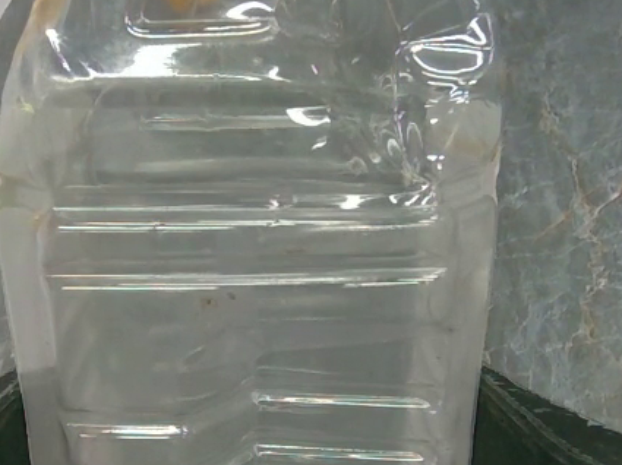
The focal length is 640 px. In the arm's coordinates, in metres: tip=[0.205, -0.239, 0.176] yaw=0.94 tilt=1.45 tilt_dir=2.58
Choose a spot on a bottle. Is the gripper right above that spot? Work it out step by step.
Bottle: pixel (248, 130)
Going straight down, the gripper lands at: (256, 357)
Gap right in the picture ≈ 0.036 m
Gap up in the picture ≈ -0.001 m
Picture right, in the arm's axes = (cos(yaw), sin(yaw)) = (cos(0.94), sin(0.94)) = (0.590, 0.808)
Picture up, in the arm's axes = (-sin(yaw), cos(yaw)) = (-0.808, 0.590)
Move = gap right × picture right + gap up × picture up = 0.036 × (0.590, 0.808) + (-0.001) × (-0.808, 0.590) = (0.022, 0.028) m
Target = tip + move = (0.205, -0.239) + (0.022, 0.028) = (0.227, -0.211) m
Length of the move = √(0.022² + 0.028²) = 0.036 m
Lined up (within 0.02 m)? 0.036 ≥ 0.02, so no
